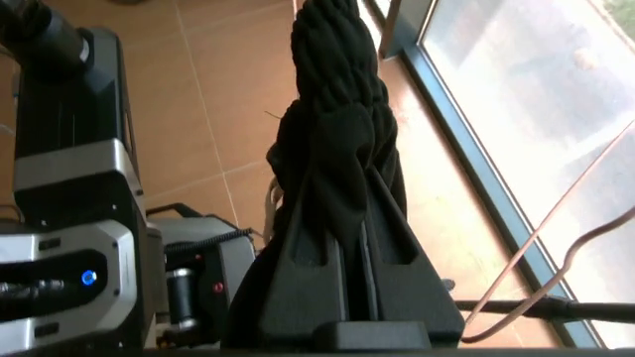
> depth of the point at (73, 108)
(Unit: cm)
~46.3 cm
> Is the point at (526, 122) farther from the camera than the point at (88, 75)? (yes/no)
yes
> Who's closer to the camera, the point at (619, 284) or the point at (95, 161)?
the point at (95, 161)
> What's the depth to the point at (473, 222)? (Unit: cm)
~120.6 cm
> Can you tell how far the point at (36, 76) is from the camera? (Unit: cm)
~45.8 cm
